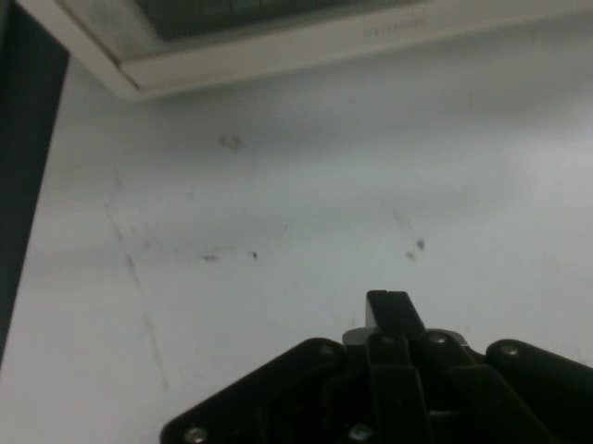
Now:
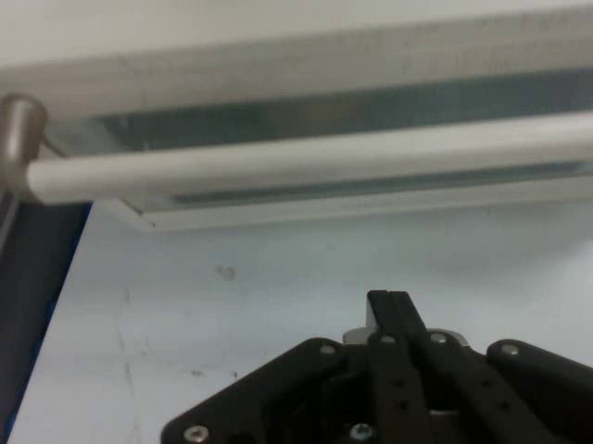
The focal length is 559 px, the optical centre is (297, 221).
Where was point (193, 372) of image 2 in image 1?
[205, 257]
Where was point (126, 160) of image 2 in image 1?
out of view
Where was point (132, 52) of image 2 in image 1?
out of view
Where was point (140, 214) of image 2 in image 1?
[118, 65]
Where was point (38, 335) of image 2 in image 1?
[21, 236]
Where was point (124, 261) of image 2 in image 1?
[110, 142]
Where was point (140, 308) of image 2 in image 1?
[135, 193]
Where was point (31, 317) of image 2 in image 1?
[10, 217]
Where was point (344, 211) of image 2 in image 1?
[365, 44]
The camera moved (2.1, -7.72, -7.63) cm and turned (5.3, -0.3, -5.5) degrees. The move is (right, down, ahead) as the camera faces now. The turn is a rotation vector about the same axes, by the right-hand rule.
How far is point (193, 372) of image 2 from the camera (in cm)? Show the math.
Same point in image 1: (205, 257)
Lens distortion: small
Without the rotation = (205, 257) rotated by (-5.3, 0.3, 5.5) degrees = (202, 300)
Disparity in y = 300 - 372 = -72 px
Pixels from centre = 300 - 221 = 79 px
Depth = (focal length * move down - pixels from centre * move ahead) / disparity = (559 * (-7.72) - 79 * (-7.63)) / (-72) = (-4315.48 - (-602.77)) / (-72) = -3712.71 / (-72) = 51.6 cm
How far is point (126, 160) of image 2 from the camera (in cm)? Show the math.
Same point in image 1: out of view, so can't triangulate
Estimated depth: about 25.2 cm
